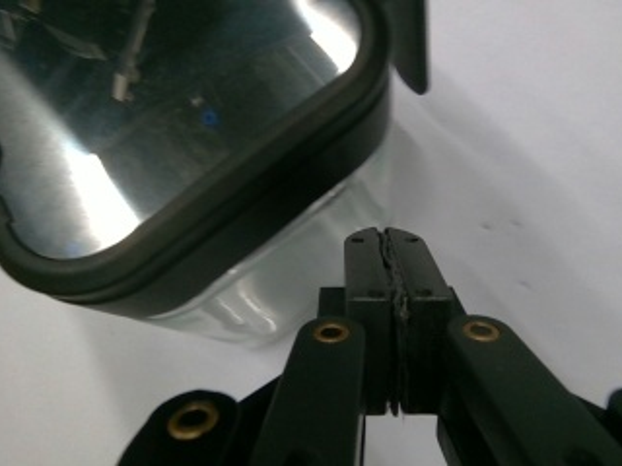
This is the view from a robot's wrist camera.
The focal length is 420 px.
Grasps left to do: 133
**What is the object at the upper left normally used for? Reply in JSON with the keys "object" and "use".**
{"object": "clear container with a dark-rimmed lid", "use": "storing things"}

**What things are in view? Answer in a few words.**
A lidded clear container, a black gripper, a white surface

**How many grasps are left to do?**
There are 133 grasps left to do.

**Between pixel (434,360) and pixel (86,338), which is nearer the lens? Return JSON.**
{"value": "pixel (434,360)"}

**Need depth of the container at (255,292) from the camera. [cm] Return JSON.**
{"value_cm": 14.7}

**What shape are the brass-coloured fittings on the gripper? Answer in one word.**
Round

